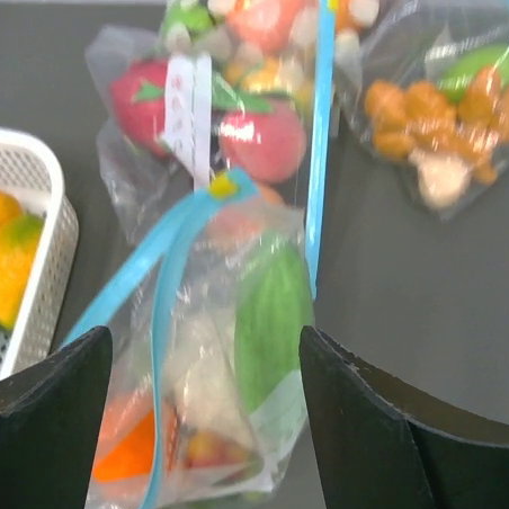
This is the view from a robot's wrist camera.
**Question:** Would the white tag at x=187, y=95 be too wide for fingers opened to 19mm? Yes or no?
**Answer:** yes

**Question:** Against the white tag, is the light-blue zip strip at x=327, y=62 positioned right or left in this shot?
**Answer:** right

